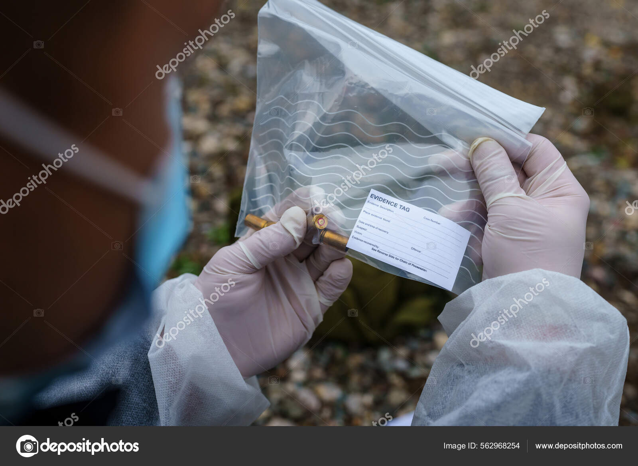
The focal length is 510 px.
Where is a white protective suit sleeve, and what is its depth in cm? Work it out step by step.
Position in the image: (527, 355)
Edge pixels: (429, 374), (628, 336)
Size in the image = sqrt((628 - 429)^2 + (374 - 336)^2) = 203 px
Real size: about 14.2 cm
Depth = focal length * real size / size in the image = 510 * 14.2 / 203 = 35.7 cm
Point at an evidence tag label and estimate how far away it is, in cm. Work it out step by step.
Position in the image: (410, 239)
Edge pixels: (359, 216), (459, 260)
Size in the image = sqrt((459 - 359)^2 + (260 - 216)^2) = 109 px
Real size: about 8.8 cm
Depth = focal length * real size / size in the image = 510 * 8.8 / 109 = 41.2 cm
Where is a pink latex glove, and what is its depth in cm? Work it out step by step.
Position in the image: (272, 289)
Edge pixels: (233, 359), (309, 206)
Size in the image = sqrt((309 - 233)^2 + (359 - 206)^2) = 171 px
Real size: about 15.5 cm
Depth = focal length * real size / size in the image = 510 * 15.5 / 171 = 46.2 cm
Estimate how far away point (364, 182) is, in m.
0.42
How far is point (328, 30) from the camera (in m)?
0.43
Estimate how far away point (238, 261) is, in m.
0.44
